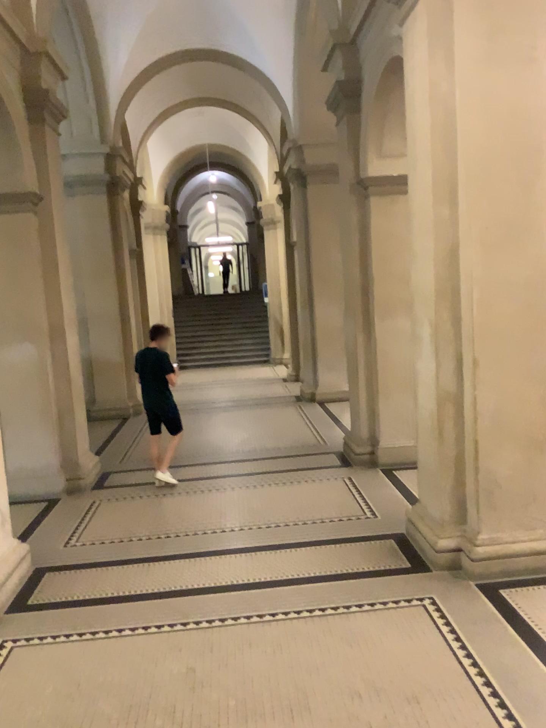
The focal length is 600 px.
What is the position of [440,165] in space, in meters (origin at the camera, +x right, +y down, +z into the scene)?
(1.13, -1.33, 4.08)

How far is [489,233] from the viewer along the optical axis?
3988 millimetres

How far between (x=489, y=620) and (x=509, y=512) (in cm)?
82

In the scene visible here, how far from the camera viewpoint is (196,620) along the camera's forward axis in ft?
12.5

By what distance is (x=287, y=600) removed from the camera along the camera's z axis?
3.98 metres

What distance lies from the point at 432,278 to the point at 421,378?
77 centimetres

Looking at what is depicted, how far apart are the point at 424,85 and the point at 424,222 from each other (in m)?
0.90

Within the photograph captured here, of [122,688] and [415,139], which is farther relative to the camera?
[415,139]

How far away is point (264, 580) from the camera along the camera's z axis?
4277 millimetres

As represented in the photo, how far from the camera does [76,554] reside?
483 centimetres

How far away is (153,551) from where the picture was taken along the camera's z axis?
482cm

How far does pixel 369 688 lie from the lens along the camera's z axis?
3051 mm

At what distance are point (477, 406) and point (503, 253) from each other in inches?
41.7

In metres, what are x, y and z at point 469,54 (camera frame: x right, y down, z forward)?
(1.24, -1.96, 3.84)

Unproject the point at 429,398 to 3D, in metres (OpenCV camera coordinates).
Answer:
(1.14, 0.27, 4.42)

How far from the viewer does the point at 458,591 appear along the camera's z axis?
3.96 m

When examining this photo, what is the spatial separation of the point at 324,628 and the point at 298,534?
1.33m

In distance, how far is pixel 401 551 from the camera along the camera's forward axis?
4.54 metres

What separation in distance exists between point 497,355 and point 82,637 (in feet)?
10.5
